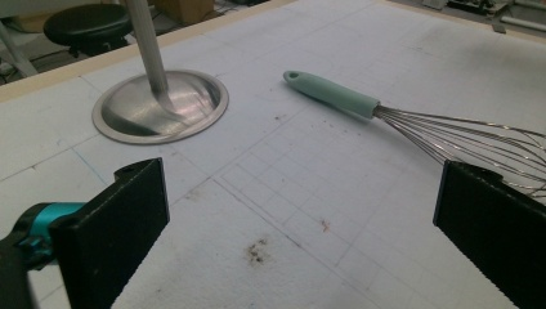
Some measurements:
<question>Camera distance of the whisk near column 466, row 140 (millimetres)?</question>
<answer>Its depth is about 296 millimetres.</answer>
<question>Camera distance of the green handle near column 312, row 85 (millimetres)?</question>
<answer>Its depth is about 329 millimetres.</answer>
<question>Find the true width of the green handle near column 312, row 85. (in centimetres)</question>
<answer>Looks like 2.3 centimetres.</answer>
